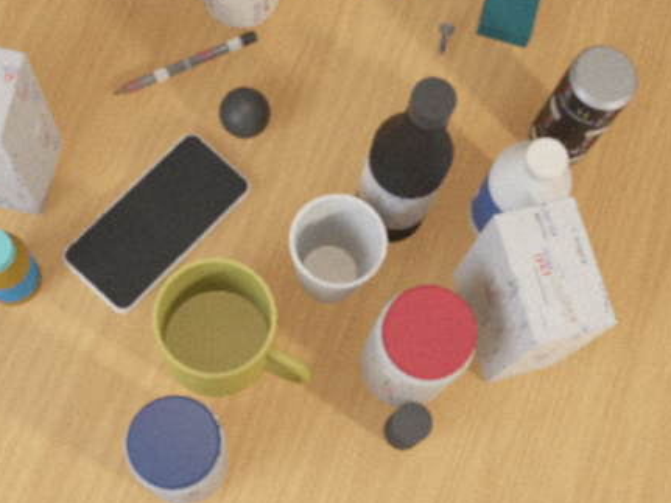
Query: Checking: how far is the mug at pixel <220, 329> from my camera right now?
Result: 900 mm.
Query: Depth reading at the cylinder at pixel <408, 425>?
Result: Its depth is about 838 mm.
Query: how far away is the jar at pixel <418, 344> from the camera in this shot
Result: I'd say 774 mm.
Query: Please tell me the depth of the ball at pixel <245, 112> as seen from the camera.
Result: About 912 mm from the camera.
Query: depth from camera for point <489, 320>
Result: That's 851 mm.
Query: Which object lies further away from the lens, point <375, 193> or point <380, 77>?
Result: Point <380, 77> lies farther out.
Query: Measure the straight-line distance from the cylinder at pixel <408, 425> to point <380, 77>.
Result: About 313 mm, straight-line.
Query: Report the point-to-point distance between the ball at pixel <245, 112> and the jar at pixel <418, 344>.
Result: I'd say 258 mm.
